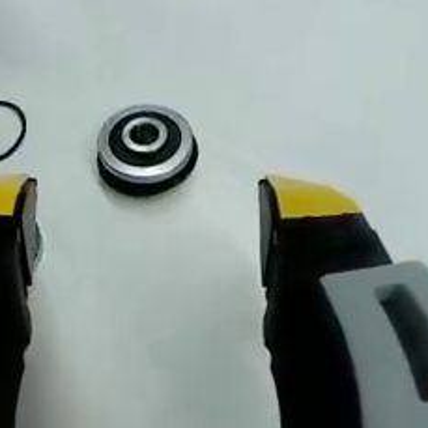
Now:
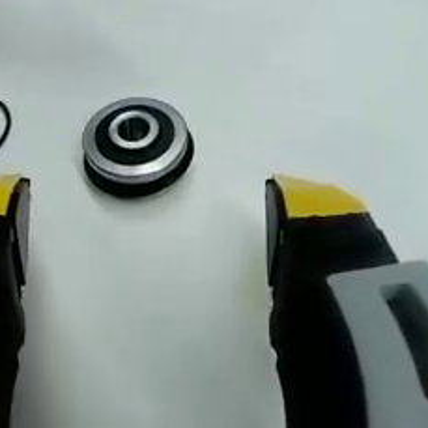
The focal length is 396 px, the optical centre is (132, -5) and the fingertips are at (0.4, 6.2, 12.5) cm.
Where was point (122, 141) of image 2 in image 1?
[134, 144]
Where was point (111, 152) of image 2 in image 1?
[123, 154]
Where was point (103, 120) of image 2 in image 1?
[116, 125]
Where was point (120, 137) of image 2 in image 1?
[132, 141]
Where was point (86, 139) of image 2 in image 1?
[101, 142]
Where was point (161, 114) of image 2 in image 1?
[169, 121]
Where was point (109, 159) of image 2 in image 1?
[122, 161]
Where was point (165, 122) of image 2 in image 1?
[173, 128]
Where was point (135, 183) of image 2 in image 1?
[145, 183]
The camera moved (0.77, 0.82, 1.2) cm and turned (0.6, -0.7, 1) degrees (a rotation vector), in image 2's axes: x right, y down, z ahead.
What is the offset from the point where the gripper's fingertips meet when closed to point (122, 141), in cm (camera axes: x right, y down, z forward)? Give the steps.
Same point in image 1: (134, 144)
Lens distortion: small
With the camera's turn undone = (134, 144) rotated by (-0.6, 0.7, -1) degrees = (142, 149)
Parallax in x = 142 - 122 = 20 px
Pixels from centre = 142 - 132 = 10 px
Depth = (focal length * move right - pixels from centre * move ahead) / parallax = (396 * 0.77 - 10 * 1.2) / 20 = (304.92 - 12) / 20 = 292.92 / 20 = 14.6 cm
Right of the camera ≈ -0.4 cm
Down from the camera ≈ 5.7 cm
Offset = (right, down, depth) - fingertips = (-0.4, 5.7, 14.6) - (0.4, 6.2, 12.5) = (-0.8, -0.5, 2.1) cm
If I closed now, would that point be between the fingertips? no
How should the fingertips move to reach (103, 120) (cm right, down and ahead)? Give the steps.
Same point in image 1: (116, 125)
Lens distortion: small
With the camera's turn undone = (116, 125) rotated by (-0.6, 0.7, -1) degrees = (123, 130)
Parallax in x = 123 - 103 = 20 px
Pixels from centre = 123 - 132 = -9 px
Depth = (focal length * move right - pixels from centre * move ahead) / parallax = (396 * 0.77 - (-9) * 1.2) / 20 = (304.92 - (-10.8)) / 20 = 315.72 / 20 = 15.8 cm
Right of the camera ≈ -1.2 cm
Down from the camera ≈ 5.2 cm
Offset = (right, down, depth) - fingertips = (-1.2, 5.2, 15.8) - (0.4, 6.2, 12.5) = (-1.6, -1.0, 3.3) cm
If I closed now, would that point be between the fingertips? no
